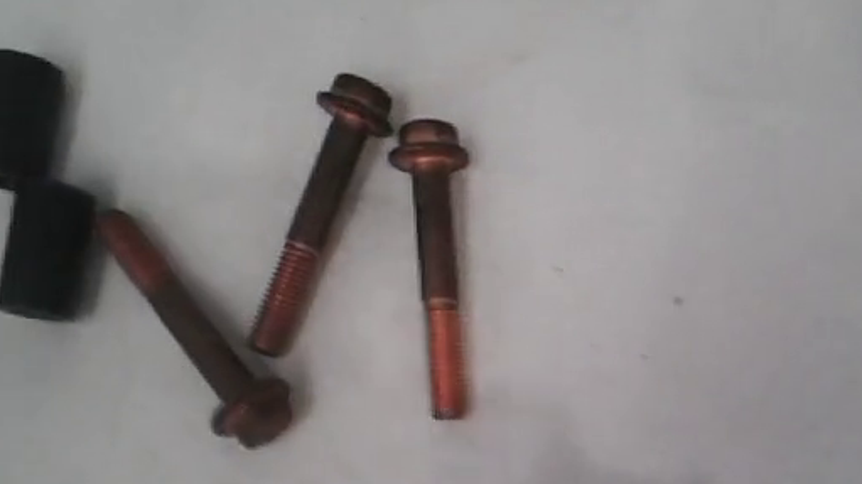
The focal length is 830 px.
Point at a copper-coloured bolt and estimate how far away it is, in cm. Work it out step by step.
Pixel: (358, 107)
Edge pixels: (287, 350), (364, 79)
Span in pixels = sqrt((364 - 287)^2 + (350 - 79)^2) = 282 px
Actual span ≈ 7.1 cm
Distance from the camera = focal length * actual span / span in pixels = 830 * 7.1 / 282 = 20.9 cm
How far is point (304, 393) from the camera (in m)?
0.210
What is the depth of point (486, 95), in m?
0.220
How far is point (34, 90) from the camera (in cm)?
21.7
